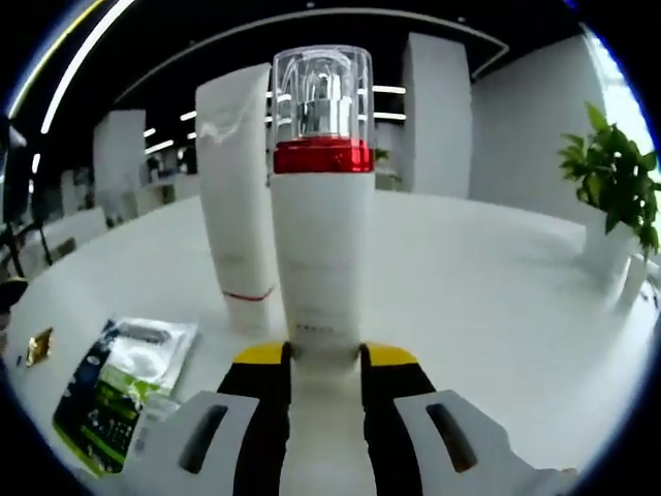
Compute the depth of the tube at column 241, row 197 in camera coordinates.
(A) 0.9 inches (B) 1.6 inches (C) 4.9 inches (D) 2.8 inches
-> (C) 4.9 inches
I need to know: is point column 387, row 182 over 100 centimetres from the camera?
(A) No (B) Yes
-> (B) Yes
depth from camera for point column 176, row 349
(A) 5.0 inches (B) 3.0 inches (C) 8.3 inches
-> (A) 5.0 inches
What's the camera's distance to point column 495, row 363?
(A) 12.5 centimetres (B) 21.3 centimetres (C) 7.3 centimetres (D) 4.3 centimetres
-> (A) 12.5 centimetres
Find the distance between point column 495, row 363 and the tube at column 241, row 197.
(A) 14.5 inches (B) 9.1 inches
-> (B) 9.1 inches
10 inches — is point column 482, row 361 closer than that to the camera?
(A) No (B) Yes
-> (B) Yes
